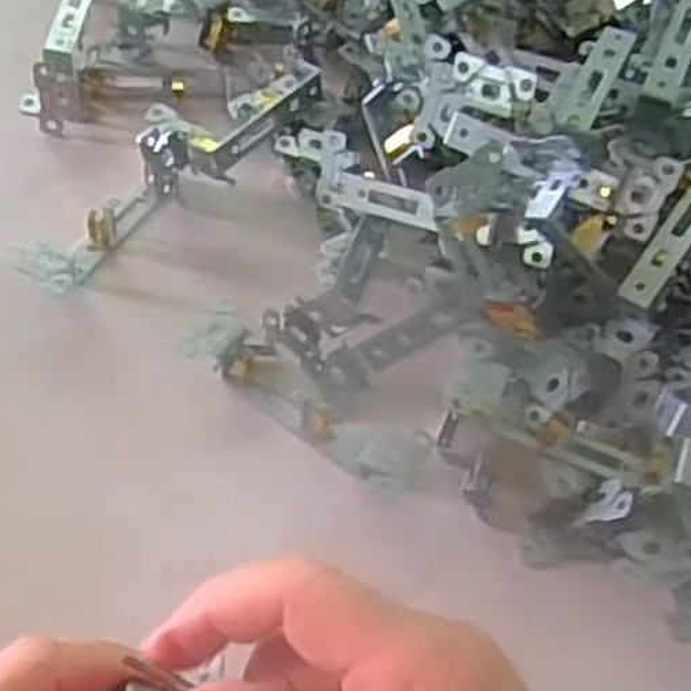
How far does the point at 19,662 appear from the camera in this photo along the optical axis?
0.863 feet

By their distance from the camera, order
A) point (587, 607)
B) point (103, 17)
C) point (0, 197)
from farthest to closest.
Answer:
point (103, 17), point (0, 197), point (587, 607)

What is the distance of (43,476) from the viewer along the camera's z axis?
0.39 meters

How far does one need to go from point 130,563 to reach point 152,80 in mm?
238

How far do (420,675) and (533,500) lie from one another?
0.15 metres

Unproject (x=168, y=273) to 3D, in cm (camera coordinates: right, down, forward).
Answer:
(-7.6, -3.1, 42.9)

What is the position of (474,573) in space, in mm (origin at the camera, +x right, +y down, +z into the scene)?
(48, 86, 374)

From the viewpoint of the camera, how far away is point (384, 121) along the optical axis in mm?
458

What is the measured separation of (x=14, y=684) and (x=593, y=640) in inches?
8.45

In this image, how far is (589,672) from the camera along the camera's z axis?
0.37 metres

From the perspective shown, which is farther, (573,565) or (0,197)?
(0,197)

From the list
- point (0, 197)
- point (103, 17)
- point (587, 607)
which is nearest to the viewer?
point (587, 607)

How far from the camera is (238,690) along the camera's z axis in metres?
0.26

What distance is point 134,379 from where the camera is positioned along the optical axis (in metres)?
0.41

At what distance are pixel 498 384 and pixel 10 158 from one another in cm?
25.5

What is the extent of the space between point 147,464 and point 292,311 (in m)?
0.08

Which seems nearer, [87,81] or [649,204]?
[649,204]

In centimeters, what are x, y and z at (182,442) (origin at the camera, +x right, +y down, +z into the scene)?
(-6.5, 3.9, 39.3)

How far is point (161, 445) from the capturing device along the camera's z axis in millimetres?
393

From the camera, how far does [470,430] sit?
1.296 feet

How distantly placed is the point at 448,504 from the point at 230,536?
0.275 ft

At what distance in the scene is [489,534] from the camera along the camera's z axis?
383 millimetres
